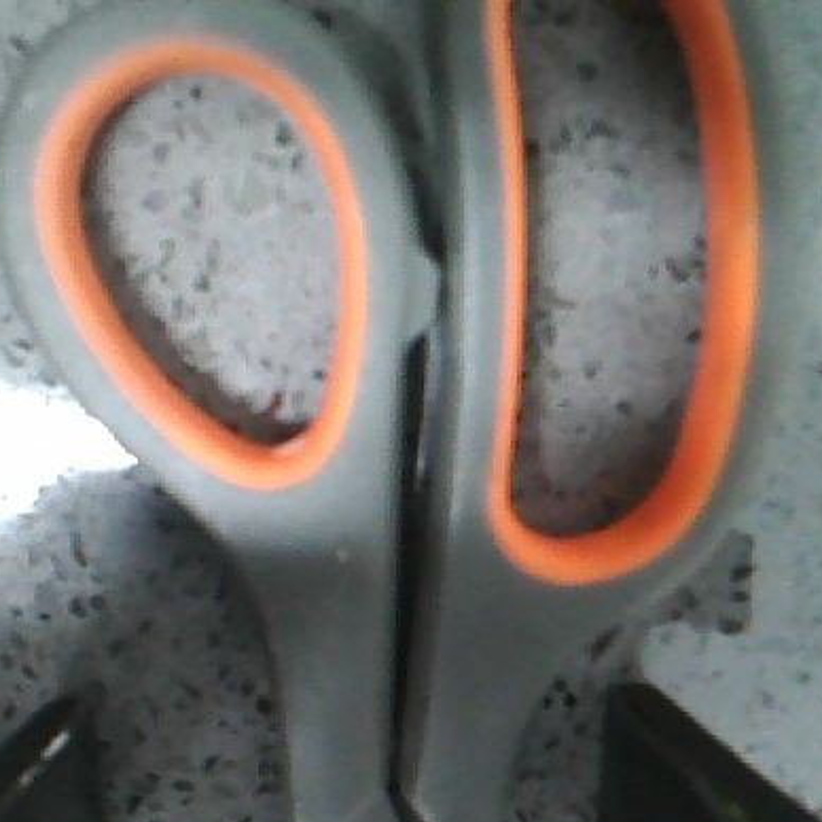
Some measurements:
Query: How much space is there between your fingertips and the scissors @ [395, 613] (centimeters)?
Result: approx 1.9 centimetres
